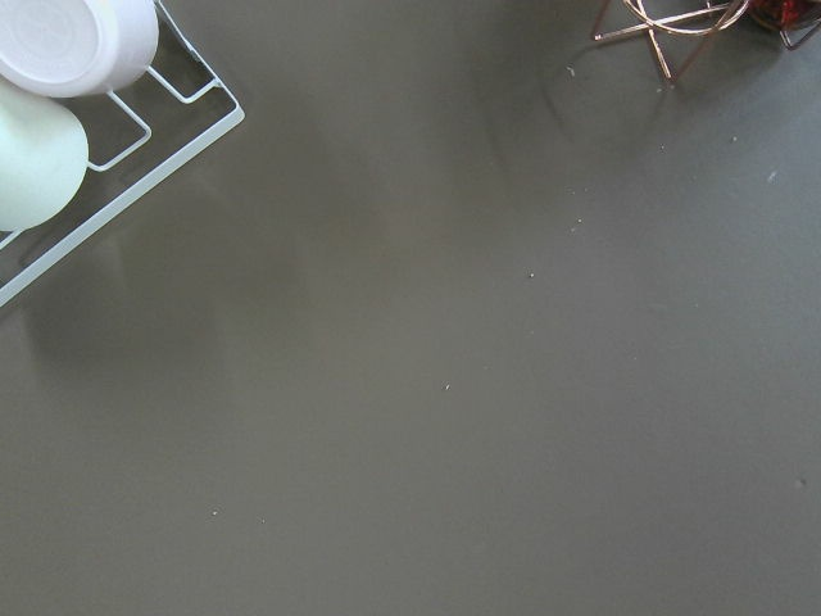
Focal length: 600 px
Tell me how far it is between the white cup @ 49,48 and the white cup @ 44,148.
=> 2.1 inches
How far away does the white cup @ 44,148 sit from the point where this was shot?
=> 11.4 inches
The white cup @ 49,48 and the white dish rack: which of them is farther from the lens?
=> the white dish rack
